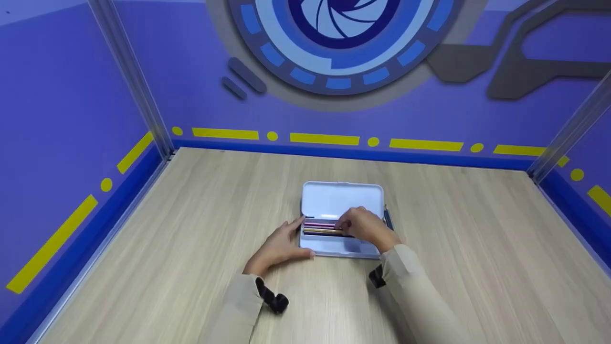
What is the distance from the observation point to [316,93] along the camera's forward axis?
2.320ft

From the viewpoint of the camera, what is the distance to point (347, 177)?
0.760 meters

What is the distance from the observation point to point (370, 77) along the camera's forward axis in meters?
0.665

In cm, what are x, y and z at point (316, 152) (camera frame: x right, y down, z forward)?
(4.8, -4.9, 82.0)

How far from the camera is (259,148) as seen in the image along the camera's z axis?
0.837 m

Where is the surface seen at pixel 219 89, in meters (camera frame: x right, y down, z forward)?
(-0.236, -0.223, 0.721)

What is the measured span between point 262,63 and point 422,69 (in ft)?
1.359

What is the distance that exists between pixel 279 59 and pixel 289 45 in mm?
46

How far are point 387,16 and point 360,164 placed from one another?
404mm

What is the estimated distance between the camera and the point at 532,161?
793mm

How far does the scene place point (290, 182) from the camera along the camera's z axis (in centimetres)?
73.8

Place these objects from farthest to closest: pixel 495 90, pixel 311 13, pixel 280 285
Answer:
pixel 495 90 > pixel 311 13 > pixel 280 285

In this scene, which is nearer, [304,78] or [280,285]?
[280,285]

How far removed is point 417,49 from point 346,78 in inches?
6.97

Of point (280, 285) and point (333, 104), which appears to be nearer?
point (280, 285)

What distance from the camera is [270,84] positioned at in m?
0.700

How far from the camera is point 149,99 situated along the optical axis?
0.739m

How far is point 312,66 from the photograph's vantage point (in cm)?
65.6

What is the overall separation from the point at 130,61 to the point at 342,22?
21.57 inches

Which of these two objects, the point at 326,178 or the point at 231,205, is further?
the point at 326,178

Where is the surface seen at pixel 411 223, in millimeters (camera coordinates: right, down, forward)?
(278, 142, 639)

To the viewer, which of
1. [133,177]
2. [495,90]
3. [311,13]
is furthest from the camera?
[133,177]

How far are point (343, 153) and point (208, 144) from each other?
0.449 m
